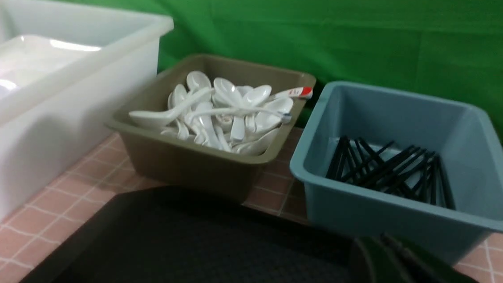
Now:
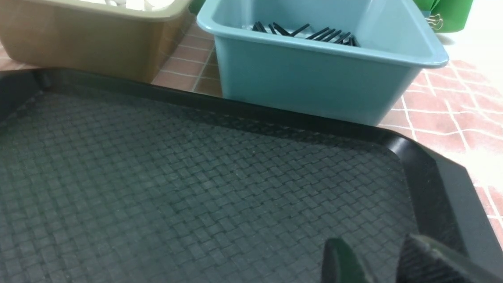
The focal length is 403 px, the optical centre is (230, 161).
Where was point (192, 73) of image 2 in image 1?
[281, 191]
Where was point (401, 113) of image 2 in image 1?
[481, 251]
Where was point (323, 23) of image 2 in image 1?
[409, 139]
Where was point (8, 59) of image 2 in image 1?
[133, 171]
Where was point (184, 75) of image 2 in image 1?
[273, 193]
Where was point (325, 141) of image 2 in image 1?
hidden
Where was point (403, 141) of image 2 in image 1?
out of view
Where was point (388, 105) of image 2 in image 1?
[466, 250]
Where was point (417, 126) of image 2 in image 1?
[497, 268]
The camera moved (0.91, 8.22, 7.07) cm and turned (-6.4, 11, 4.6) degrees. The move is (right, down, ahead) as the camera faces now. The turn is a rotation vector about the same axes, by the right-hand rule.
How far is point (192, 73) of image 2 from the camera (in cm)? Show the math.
Match in image 1: (281, 191)
Lens distortion: small
Without the rotation = (281, 191) rotated by (6.4, -11, -4.6) degrees = (204, 145)
Parallax in y = 145 - 73 = 72 px
Pixels from centre = 145 - 161 = -16 px
Depth = (focal length * move down - pixels from centre * move ahead) / parallax = (403 * 8.22 - (-16) * 7.07) / 72 = (3312.66 - (-113.12)) / 72 = 3425.78 / 72 = 47.6 cm
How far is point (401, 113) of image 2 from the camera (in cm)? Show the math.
Match in image 1: (481, 251)
Lens distortion: small
Without the rotation = (481, 251) rotated by (6.4, -11, -4.6) degrees = (385, 183)
Parallax in y = 183 - 113 = 70 px
Pixels from centre = 183 - 161 = 22 px
Depth = (focal length * move down - pixels from centre * move ahead) / parallax = (403 * 8.22 - 22 * 7.07) / 70 = (3312.66 - 155.54) / 70 = 3157.12 / 70 = 45.1 cm
